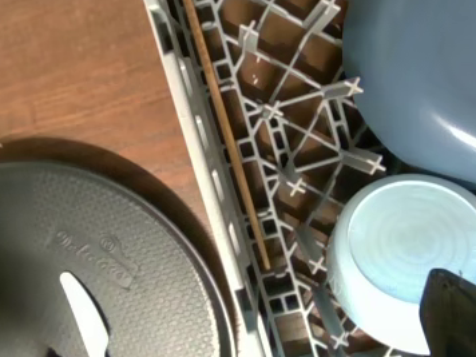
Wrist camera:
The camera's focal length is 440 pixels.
[request] The gripper won't move. Which way, right or left in this image, does the pale-blue bowl at (x=419, y=260) have to travel to get in line with it?
[reply] Left
[request] Is the wooden stick at (x=227, y=137) over to the left of my hand? Write 1 for yes and 0 for no.
[reply] 0
[request] Would the gripper's fingertips be past the wooden stick at (x=227, y=137) after a 0.1m push forward? Write 1 for yes and 0 for no.
[reply] 0
[request] Is the pale-blue bowl at (x=419, y=260) located up or down from the wooden stick at (x=227, y=137), as seen in the picture?
[reply] Down
